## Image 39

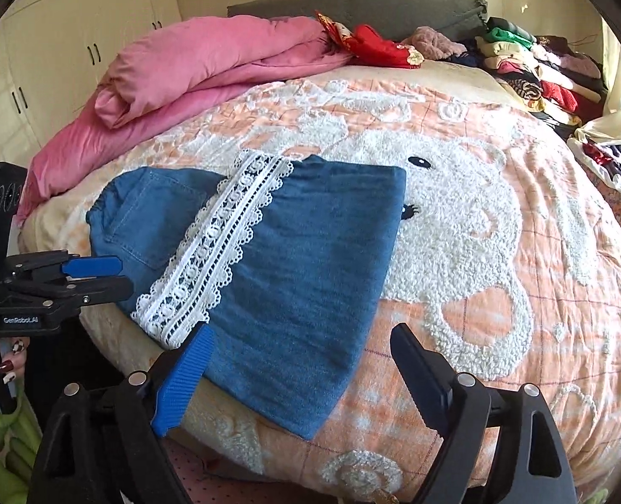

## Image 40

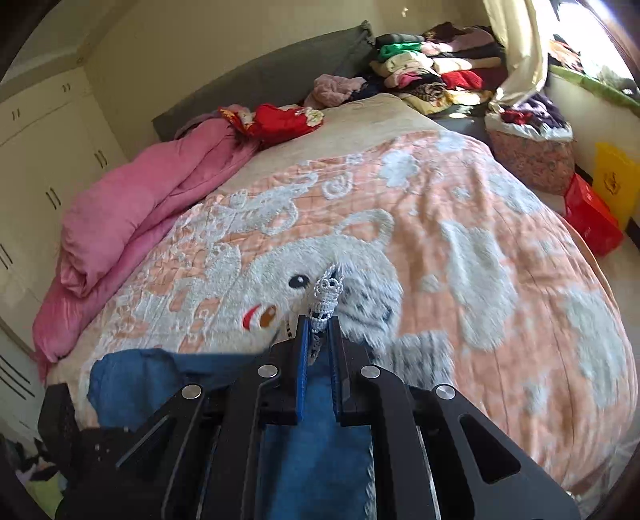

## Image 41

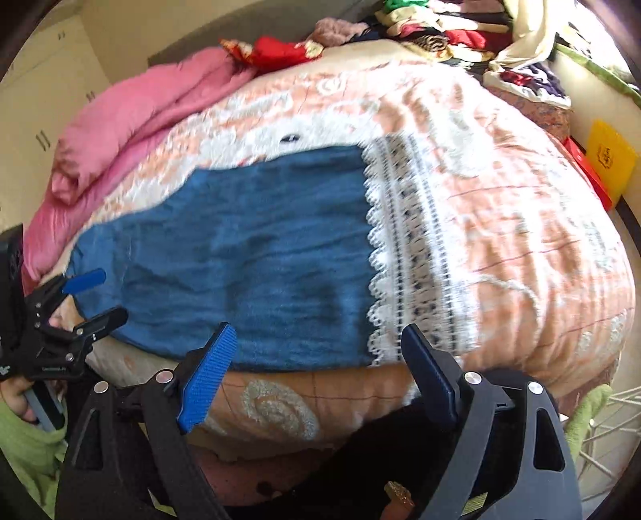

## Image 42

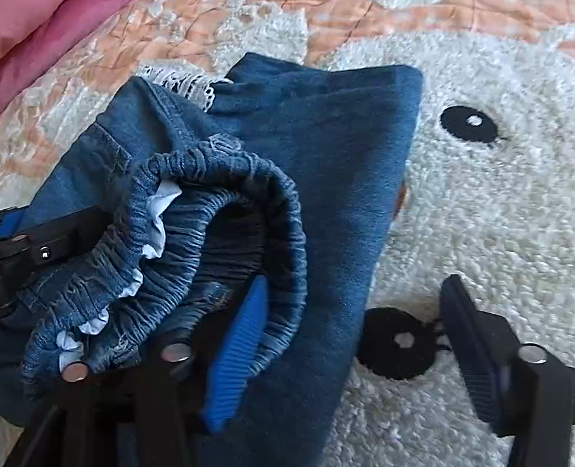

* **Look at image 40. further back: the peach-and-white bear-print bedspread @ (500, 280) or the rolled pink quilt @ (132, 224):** The rolled pink quilt.
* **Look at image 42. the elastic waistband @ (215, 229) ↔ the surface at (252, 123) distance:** 66 mm.
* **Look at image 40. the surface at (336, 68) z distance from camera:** 1406 mm.
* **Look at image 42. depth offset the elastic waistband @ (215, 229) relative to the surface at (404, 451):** 28 mm.
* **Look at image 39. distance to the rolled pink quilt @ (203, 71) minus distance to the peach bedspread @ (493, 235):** 284 mm.
